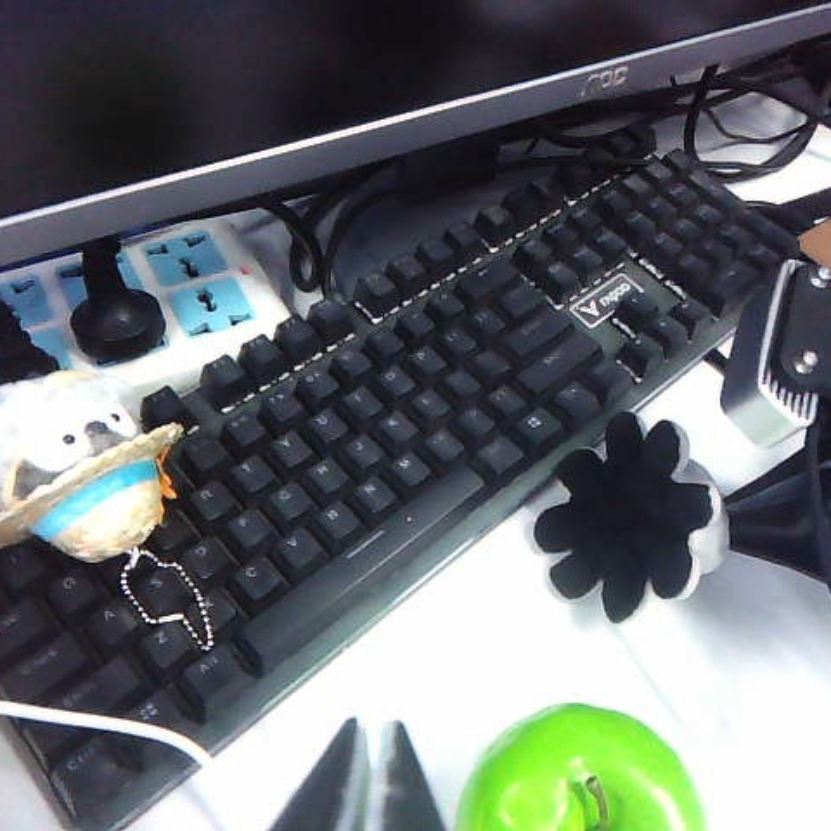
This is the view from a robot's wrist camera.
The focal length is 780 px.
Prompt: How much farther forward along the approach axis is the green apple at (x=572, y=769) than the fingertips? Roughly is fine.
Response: 9 cm.

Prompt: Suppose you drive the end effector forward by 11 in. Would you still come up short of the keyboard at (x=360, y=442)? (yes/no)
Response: No

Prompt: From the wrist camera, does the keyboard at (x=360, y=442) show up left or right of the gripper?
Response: Left.

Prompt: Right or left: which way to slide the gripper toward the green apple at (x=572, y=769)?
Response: Confirmed: right.

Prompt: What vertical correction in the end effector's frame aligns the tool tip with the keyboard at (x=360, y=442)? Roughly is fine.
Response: Shift 9 cm down.

